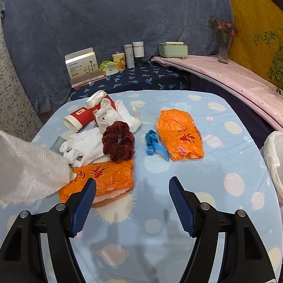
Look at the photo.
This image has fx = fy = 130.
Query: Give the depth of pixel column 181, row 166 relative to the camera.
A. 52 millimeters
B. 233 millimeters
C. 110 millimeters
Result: B.
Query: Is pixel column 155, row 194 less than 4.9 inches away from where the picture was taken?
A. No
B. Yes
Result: A.
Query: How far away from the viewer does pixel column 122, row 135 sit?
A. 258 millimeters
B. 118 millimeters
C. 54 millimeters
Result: A.
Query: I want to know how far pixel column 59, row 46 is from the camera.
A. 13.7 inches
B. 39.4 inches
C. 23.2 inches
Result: C.
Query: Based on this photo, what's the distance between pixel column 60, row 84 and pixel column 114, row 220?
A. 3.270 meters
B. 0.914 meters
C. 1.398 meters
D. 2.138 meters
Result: B.
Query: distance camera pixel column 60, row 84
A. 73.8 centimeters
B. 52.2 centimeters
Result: A.
